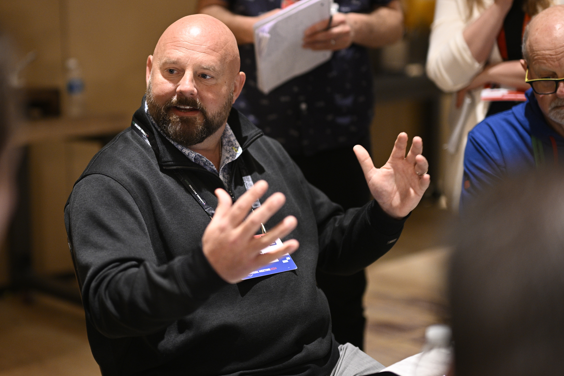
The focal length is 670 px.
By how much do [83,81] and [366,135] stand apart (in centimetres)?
222

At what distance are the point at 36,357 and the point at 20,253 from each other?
3.52ft

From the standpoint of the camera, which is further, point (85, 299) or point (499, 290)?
point (85, 299)

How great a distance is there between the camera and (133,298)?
1318 mm

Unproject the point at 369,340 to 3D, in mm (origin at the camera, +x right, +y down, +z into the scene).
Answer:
(451, 790, 3462)

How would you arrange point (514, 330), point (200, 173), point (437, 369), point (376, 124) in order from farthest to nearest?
point (376, 124) > point (200, 173) > point (437, 369) > point (514, 330)

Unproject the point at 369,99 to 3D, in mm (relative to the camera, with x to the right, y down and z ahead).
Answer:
(348, -354, 2657)

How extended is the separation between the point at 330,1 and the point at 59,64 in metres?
2.38

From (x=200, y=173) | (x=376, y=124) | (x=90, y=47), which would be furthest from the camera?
(x=376, y=124)

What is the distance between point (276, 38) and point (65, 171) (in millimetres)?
2469

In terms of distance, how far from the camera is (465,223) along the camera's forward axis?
0.74 meters

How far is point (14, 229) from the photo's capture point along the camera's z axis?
4.10 m

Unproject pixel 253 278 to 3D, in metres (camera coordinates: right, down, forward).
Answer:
(-0.07, 0.23, 1.66)

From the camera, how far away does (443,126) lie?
21.6ft

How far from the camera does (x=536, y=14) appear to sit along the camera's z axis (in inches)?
91.6

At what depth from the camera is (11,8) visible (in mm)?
3948

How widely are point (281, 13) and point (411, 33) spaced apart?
4248 millimetres

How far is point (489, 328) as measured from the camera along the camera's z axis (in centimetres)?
69

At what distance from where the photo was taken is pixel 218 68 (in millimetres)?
1814

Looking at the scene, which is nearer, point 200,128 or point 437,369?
point 437,369

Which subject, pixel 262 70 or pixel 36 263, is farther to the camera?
pixel 36 263

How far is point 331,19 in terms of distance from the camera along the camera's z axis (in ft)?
7.78

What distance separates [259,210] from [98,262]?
0.42 metres
